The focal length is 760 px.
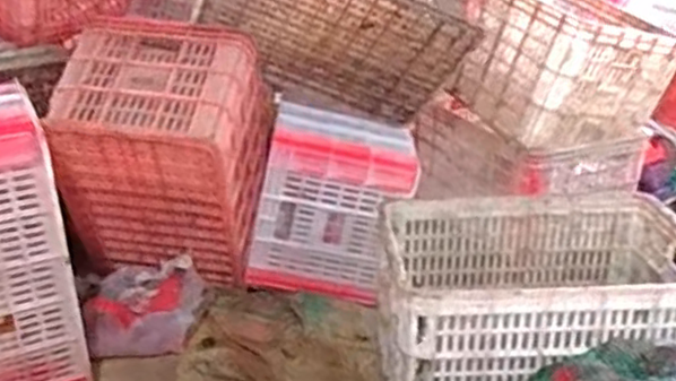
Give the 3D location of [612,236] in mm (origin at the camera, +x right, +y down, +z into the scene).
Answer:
(501, 86, 1414)

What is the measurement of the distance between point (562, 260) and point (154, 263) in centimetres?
81.1

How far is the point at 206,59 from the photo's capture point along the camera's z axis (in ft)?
4.54

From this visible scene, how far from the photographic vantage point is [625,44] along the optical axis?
1.53m

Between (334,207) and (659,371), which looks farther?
(334,207)

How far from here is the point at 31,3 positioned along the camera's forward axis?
61.66 inches

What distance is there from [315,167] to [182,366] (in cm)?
43.6

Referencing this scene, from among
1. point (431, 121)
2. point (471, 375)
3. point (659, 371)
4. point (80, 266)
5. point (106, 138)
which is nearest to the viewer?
point (659, 371)

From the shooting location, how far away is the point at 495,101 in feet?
5.47

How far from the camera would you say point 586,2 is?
6.233 ft

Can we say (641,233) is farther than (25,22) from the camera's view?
No

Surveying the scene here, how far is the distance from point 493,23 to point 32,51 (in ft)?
3.19

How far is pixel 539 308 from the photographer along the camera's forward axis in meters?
1.11

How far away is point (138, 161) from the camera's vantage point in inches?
51.63

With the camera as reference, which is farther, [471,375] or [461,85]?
[461,85]

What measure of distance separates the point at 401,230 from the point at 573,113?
1.534 ft

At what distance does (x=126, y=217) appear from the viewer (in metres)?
1.46

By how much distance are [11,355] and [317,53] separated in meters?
0.76

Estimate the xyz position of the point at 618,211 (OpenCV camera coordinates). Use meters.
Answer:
(0.506, 0.040, 1.396)

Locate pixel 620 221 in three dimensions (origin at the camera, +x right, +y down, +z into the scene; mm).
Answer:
(510, 56, 1401)

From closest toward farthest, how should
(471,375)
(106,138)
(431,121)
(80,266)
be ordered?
1. (471,375)
2. (106,138)
3. (80,266)
4. (431,121)

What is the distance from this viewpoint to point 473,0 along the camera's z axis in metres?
1.39

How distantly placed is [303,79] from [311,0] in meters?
0.20
